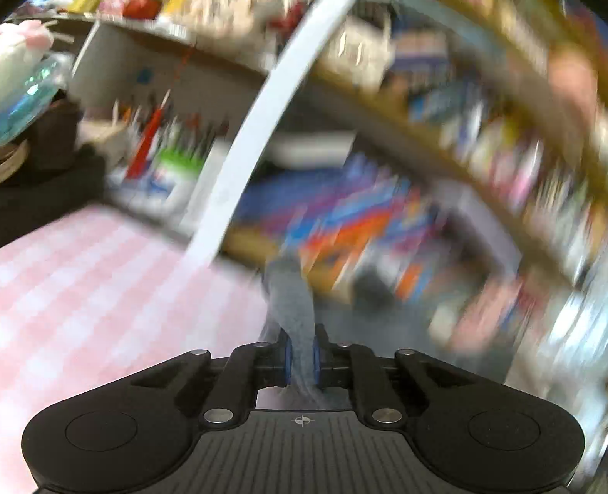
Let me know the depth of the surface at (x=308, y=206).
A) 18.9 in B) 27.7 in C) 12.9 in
A) 18.9 in
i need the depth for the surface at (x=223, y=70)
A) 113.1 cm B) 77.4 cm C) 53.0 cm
C) 53.0 cm
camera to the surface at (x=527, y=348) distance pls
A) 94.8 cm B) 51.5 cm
B) 51.5 cm
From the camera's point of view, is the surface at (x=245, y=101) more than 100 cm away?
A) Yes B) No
B) No
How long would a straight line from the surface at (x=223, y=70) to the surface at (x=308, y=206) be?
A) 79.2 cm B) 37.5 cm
B) 37.5 cm
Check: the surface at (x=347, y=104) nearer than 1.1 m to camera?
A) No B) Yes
B) Yes
